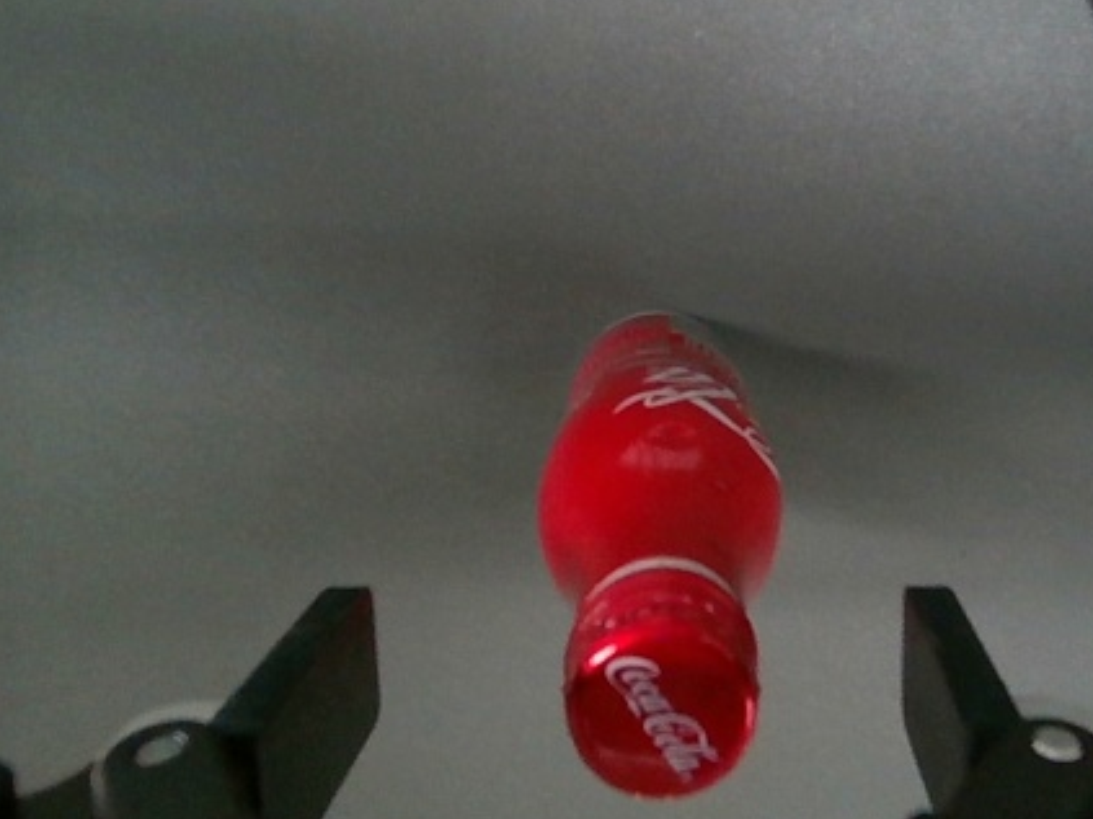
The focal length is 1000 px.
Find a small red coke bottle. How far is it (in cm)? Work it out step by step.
Pixel: (662, 484)
Edges: (546, 555), (771, 555)
Span in the image = 771 - 546 = 225 px
Real span: about 3.9 cm
Depth = focal length * real span / span in the image = 1000 * 3.9 / 225 = 17.3 cm
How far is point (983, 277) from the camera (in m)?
0.317
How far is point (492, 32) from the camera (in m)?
0.301
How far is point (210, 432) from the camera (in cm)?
31.1
